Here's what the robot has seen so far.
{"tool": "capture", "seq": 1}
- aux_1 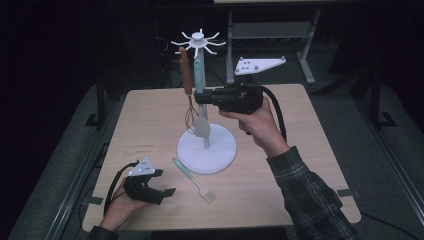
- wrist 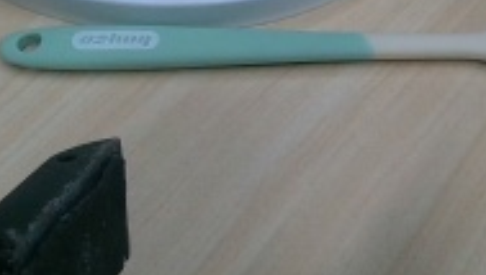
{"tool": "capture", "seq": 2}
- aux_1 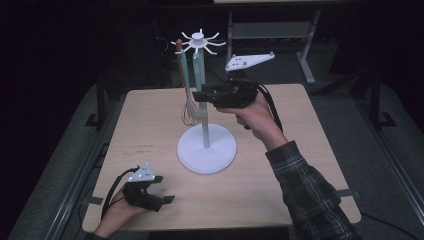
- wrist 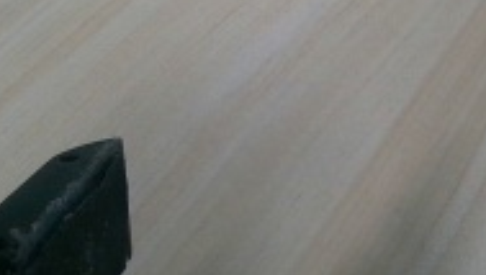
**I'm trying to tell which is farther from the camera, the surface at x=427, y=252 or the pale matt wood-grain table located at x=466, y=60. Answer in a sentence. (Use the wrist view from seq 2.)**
Looking at the surface at x=427, y=252 and the pale matt wood-grain table located at x=466, y=60, the one further back is the pale matt wood-grain table located at x=466, y=60.

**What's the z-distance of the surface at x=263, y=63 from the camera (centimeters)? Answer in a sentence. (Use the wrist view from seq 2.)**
Looking through the camera, the surface at x=263, y=63 is about 15.9 cm away.

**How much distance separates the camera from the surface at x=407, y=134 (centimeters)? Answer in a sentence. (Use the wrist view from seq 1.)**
Measured from the camera, the surface at x=407, y=134 is 16.1 cm away.

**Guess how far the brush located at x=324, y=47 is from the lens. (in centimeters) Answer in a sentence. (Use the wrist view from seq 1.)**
The brush located at x=324, y=47 sits 16.9 cm from the camera.

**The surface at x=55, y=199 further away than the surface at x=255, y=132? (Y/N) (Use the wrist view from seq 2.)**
N.

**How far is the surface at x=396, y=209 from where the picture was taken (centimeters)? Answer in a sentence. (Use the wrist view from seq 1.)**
The surface at x=396, y=209 lies at roughly 15.0 cm from the camera.

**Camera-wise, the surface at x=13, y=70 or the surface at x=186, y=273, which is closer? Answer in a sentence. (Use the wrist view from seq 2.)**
Of the surface at x=13, y=70 and the surface at x=186, y=273, the camera is closer to the surface at x=186, y=273.

